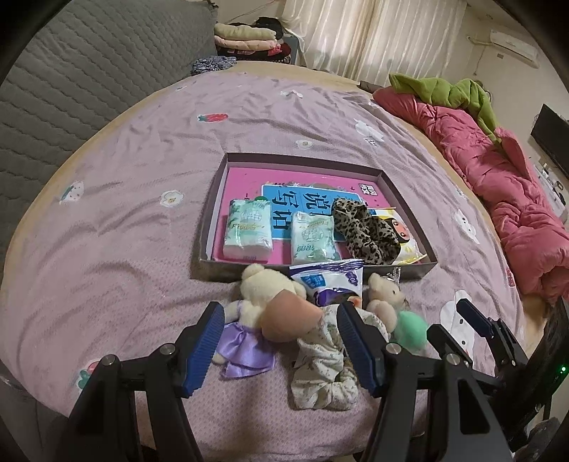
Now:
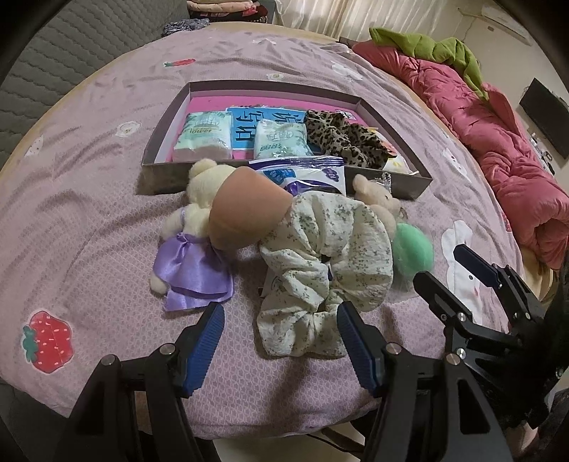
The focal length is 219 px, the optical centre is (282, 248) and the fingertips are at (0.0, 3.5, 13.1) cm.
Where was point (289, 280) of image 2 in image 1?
[318, 365]
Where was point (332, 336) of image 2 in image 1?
[343, 399]
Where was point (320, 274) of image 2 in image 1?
[338, 361]
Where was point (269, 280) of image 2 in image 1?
[301, 357]
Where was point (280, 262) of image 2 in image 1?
[312, 352]
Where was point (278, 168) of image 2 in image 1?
[312, 275]
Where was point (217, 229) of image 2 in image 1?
[269, 330]
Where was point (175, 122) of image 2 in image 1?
[218, 199]
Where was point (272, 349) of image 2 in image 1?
[301, 405]
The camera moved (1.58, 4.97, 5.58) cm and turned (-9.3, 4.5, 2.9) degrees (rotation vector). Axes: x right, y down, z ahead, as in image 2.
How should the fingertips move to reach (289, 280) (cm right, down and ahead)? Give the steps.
In image 1: (318, 365)
Lens distortion: too large to triangulate
Depth ≈ 11.7 cm
Right of the camera = (x - centre x) * depth / focal length = (289 - 282) * 11.7 / 219 = 0.4 cm
Down from the camera = (y - centre y) * depth / focal length = (280 - 248) * 11.7 / 219 = 1.7 cm
From the fingertips = (right, down, depth) - fingertips = (0.4, 1.7, 11.7) - (0.0, 3.5, 13.1) = (0.4, -1.8, -1.4) cm
Between the fingers? no
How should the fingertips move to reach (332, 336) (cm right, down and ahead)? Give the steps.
In image 1: (343, 399)
Lens distortion: too large to triangulate
Depth ≈ 12.2 cm
Right of the camera ≈ 3.0 cm
Down from the camera ≈ 5.4 cm
From the fingertips = (right, down, depth) - fingertips = (3.0, 5.4, 12.2) - (0.0, 3.5, 13.1) = (3.0, 1.9, -0.9) cm
Between the fingers? maybe
